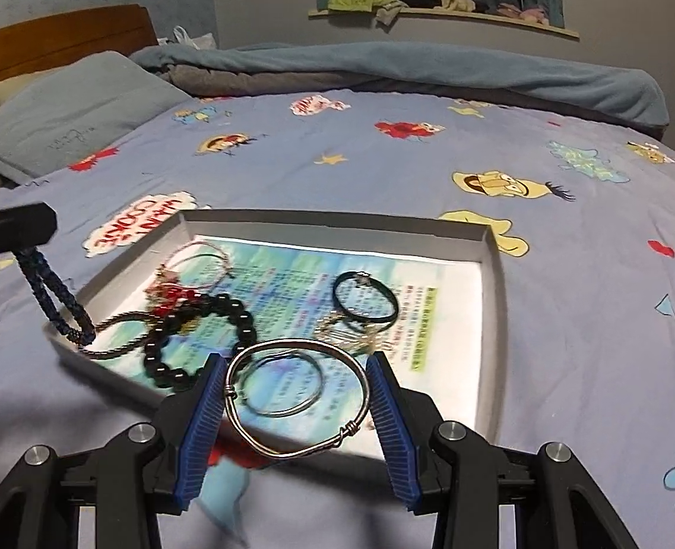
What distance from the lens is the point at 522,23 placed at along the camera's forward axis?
154.7 cm

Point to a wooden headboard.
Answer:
(19, 34)

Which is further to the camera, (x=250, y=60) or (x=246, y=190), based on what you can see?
(x=250, y=60)

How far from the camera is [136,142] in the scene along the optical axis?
699 millimetres

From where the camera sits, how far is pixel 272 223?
1.050 feet

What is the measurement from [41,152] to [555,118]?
1.247 metres

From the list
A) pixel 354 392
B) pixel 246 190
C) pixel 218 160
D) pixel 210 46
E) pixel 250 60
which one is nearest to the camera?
pixel 354 392

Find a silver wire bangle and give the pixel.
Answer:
[298, 397]

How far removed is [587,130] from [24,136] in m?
1.347

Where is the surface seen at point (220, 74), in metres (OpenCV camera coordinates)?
(-0.374, -0.675, 1.050)

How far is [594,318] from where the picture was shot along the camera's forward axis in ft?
0.718

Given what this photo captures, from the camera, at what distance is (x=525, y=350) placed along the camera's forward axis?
8.05 inches

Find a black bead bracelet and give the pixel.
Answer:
[203,334]

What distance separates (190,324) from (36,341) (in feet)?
0.512

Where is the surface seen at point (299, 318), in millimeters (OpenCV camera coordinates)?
(-26, 30, 252)

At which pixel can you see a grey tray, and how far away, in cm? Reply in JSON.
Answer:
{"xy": [334, 219], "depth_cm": 30.1}

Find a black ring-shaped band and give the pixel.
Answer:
(365,299)

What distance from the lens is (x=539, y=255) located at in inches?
11.38

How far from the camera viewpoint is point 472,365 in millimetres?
201

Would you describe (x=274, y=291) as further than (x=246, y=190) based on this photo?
No

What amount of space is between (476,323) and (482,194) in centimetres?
22.4

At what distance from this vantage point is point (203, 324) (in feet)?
0.823
